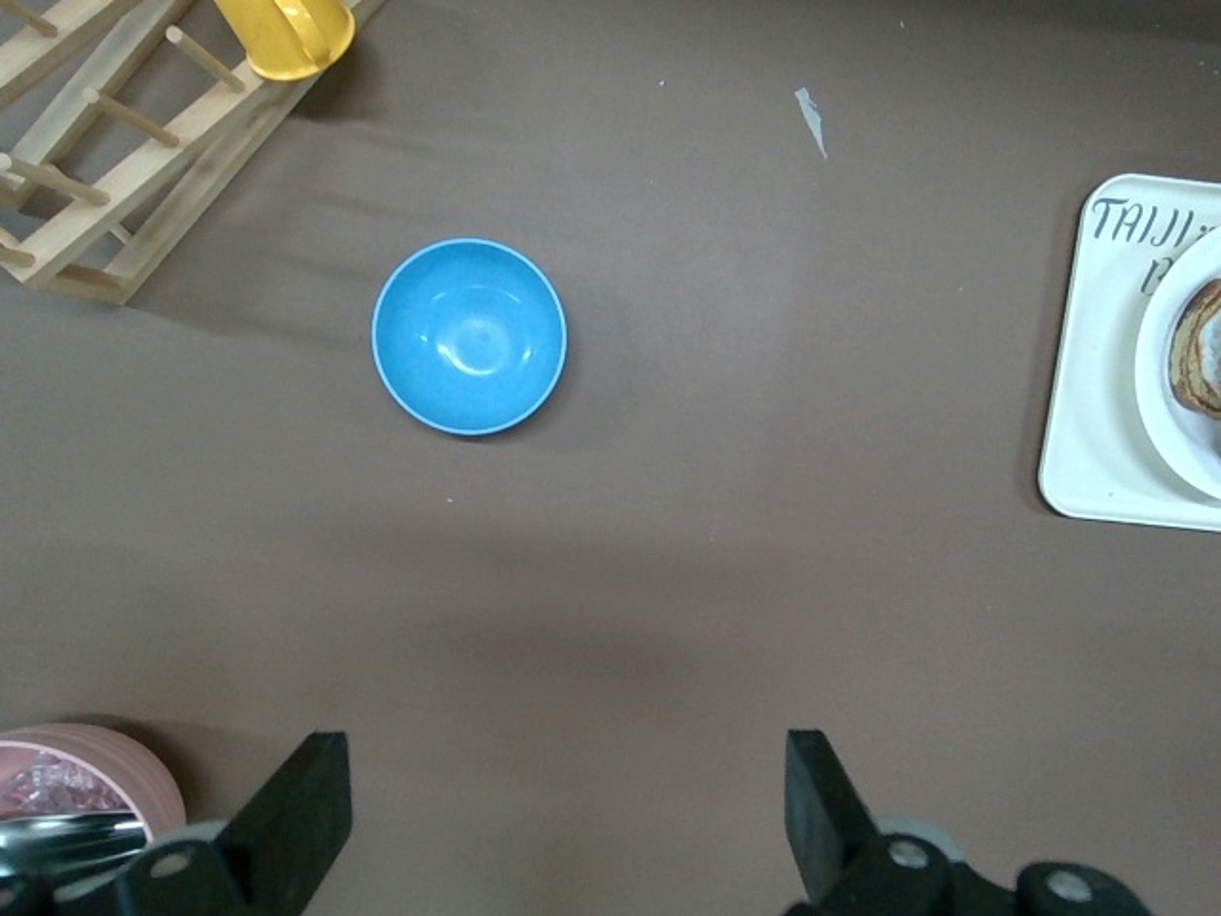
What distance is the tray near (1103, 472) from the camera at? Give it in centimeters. 58.8 cm.
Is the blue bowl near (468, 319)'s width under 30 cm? Yes.
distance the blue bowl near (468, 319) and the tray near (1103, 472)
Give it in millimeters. 515 mm.
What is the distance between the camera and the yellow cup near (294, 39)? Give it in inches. 17.8 in.
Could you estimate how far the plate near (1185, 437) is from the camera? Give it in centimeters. 58.6 cm.
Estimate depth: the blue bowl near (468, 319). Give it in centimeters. 54.8 cm.
